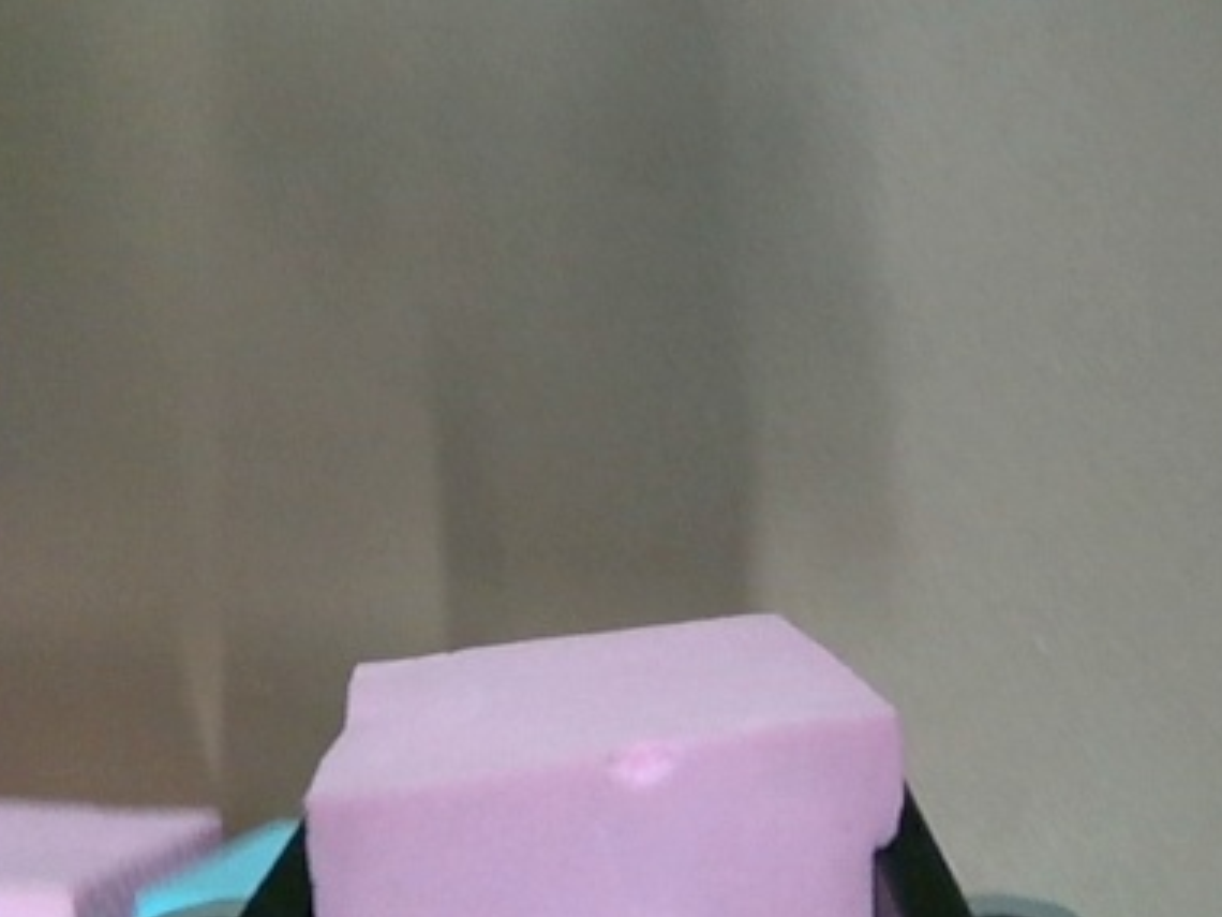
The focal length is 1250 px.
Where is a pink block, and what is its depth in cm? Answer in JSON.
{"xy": [593, 847], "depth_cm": 12.9}
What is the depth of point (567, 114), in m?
0.295
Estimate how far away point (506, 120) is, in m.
0.296
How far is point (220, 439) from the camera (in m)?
0.288
